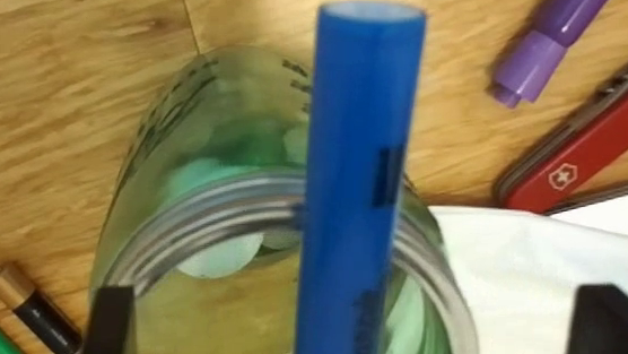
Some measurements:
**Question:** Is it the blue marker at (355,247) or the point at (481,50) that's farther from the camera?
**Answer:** The point at (481,50).

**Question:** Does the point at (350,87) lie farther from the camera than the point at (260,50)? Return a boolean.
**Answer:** False

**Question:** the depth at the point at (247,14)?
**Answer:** 31.8 cm.

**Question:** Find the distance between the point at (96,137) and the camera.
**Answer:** 32.5 cm.

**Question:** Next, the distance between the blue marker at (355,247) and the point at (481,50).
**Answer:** 19.8 cm.

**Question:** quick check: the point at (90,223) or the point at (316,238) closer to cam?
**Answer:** The point at (316,238).

